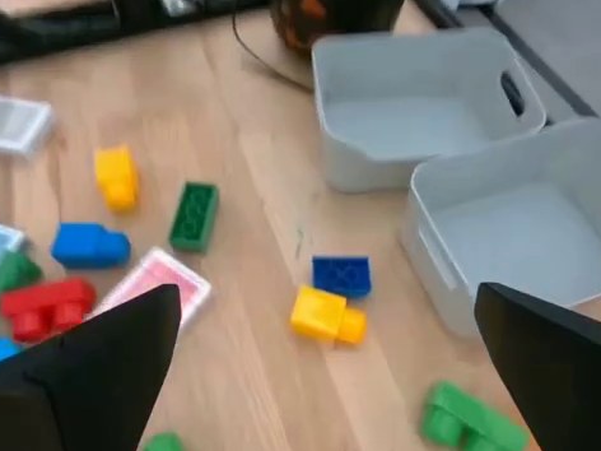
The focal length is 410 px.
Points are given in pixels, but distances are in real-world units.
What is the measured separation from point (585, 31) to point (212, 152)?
2192 millimetres

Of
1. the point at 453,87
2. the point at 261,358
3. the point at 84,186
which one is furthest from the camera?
the point at 453,87

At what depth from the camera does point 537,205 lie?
407 mm

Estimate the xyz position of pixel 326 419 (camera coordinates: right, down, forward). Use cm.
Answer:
(1.9, 14.6, 30.8)

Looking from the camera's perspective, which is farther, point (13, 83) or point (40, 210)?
point (13, 83)

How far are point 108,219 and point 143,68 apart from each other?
21.7 cm

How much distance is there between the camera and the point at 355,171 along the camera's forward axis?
37.9 cm

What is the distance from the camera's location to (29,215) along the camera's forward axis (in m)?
0.39

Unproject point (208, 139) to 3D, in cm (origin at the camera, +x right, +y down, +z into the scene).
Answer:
(-10.1, -9.3, 44.5)

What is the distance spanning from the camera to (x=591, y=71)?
1.78 m

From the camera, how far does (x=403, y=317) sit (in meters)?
0.35

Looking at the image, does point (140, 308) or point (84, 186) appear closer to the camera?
point (140, 308)

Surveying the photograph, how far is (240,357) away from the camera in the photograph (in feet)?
1.08

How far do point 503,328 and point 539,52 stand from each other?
2.15 m

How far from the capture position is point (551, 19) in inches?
77.07

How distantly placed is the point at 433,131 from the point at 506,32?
71.69 inches

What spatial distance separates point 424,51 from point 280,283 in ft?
0.93

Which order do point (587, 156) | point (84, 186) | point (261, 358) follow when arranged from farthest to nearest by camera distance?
point (84, 186)
point (587, 156)
point (261, 358)

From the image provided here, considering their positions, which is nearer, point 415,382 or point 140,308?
point 140,308

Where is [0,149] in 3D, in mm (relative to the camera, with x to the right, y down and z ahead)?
(-314, -79, 418)

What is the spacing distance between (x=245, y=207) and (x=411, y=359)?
204 millimetres

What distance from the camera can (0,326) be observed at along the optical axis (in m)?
0.34

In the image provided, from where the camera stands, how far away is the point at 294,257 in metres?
0.38
